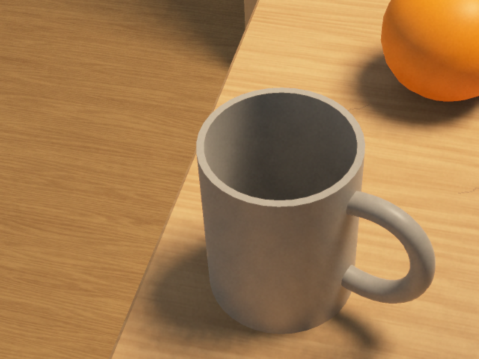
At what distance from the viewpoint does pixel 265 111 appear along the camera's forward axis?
38.8 cm

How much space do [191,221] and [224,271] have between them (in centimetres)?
6.6

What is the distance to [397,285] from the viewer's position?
37.4 cm

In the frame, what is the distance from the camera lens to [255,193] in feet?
1.39

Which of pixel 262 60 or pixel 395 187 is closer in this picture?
pixel 395 187

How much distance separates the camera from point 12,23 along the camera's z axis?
2081mm

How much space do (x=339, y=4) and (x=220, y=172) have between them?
0.20 m

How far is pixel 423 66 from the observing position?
0.46 metres

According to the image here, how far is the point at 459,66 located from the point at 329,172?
0.10m

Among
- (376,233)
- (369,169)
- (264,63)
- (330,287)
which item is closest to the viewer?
(330,287)

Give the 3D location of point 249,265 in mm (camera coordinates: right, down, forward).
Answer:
(4, 34, 367)

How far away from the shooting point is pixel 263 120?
15.39 inches

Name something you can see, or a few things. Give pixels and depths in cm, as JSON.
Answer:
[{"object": "mug", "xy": [300, 238], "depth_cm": 35.2}]

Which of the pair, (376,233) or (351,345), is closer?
(351,345)

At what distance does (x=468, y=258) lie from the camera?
16.62 inches

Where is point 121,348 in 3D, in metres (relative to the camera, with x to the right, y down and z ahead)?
(-0.051, 0.073, 0.396)

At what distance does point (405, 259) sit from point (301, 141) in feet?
0.25

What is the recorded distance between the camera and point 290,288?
37.4cm
